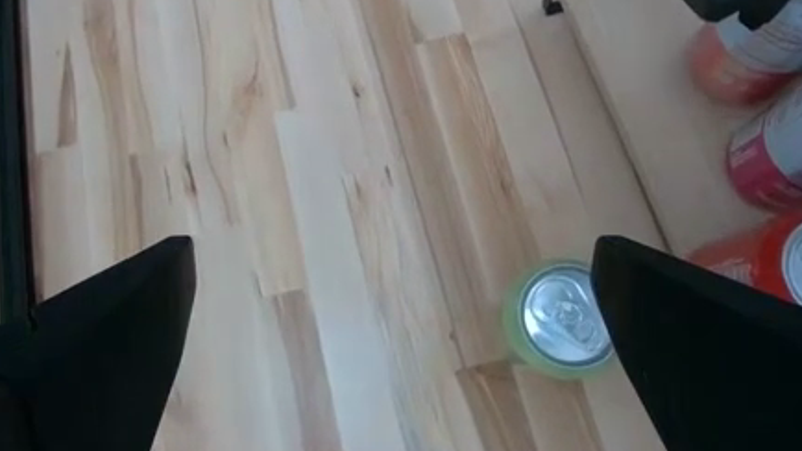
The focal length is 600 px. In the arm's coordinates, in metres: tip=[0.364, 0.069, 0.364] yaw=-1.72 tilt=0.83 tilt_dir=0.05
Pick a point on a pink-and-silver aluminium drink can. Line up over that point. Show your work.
Pink-and-silver aluminium drink can: pixel (743, 61)
Where the gripper would land: (463, 405)
Error right in the picture ≈ 0.192 m
Error up in the picture ≈ 0.184 m
Picture right, in the arm's axes = (cos(yaw), sin(yaw)) = (cos(-1.72), sin(-1.72)) = (-0.149, -0.989)
Picture up, in the arm's axes = (-sin(yaw), cos(yaw)) = (0.989, -0.149)
Move = error right × picture right + error up × picture up = 0.192 × (-0.149, -0.989) + 0.184 × (0.989, -0.149) = (0.153, -0.217) m
Target = tip + move = (0.364, 0.069) + (0.153, -0.217) = (0.517, -0.148) m
Length of the move = √(0.153² + (-0.217)²) = 0.266 m
Already lined up (within 0.02 m)? 0.266 ≥ 0.02, so no
